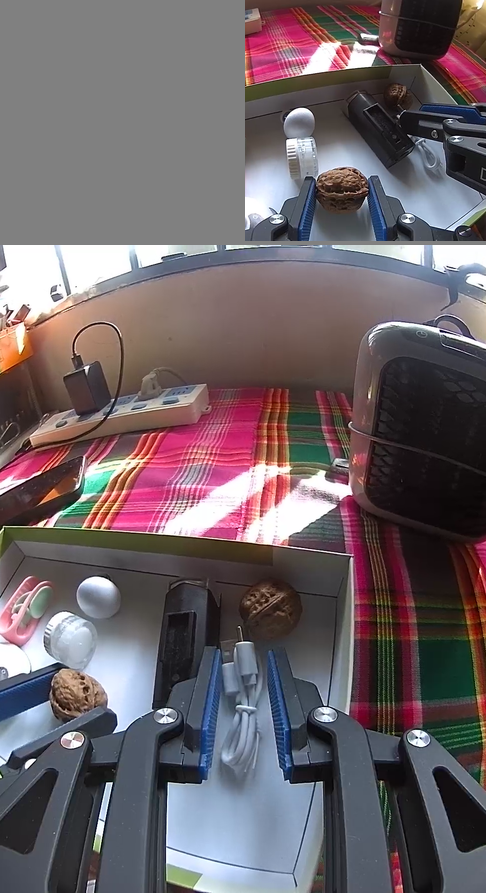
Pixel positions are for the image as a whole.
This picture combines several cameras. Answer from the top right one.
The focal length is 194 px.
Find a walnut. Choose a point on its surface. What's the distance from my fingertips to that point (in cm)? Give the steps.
Where the fingertips would meet: at (340, 183), depth ≈ 13.1 cm
Walnut: at (342, 193), depth ≈ 10.5 cm
Forward = object depth − fingertip depth = 10.5 − 13.1 = -2.6 cm
Right of the fingertips ≈ 0.1 cm
Down from the fingertips ≈ -0.1 cm
Straight-line distance = √(forward² + right² + down²) = √((-2.6)² + 0.1² + (-0.1)²) = 2.6 cm
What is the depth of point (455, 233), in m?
0.06
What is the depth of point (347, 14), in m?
0.36
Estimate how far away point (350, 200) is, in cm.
10.4
